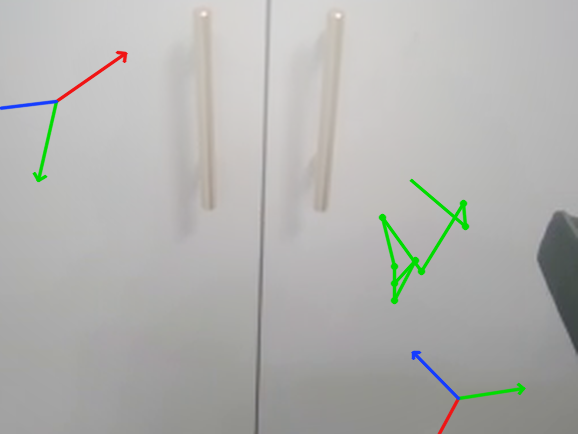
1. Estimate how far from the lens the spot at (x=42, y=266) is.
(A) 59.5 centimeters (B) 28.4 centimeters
A
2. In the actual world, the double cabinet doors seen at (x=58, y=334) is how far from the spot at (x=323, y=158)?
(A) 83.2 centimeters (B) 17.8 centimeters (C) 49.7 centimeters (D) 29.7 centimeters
D
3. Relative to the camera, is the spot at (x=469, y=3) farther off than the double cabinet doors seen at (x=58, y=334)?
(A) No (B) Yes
A
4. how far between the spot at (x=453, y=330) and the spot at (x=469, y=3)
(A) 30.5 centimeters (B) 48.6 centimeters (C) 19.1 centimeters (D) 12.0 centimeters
A
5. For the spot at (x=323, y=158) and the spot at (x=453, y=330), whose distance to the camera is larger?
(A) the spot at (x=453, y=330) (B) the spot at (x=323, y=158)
A
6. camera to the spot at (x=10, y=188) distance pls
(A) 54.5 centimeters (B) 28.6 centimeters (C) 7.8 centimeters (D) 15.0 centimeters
A
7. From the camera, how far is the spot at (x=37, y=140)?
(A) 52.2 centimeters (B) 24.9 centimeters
A
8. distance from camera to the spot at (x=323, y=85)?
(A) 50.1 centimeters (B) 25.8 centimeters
A
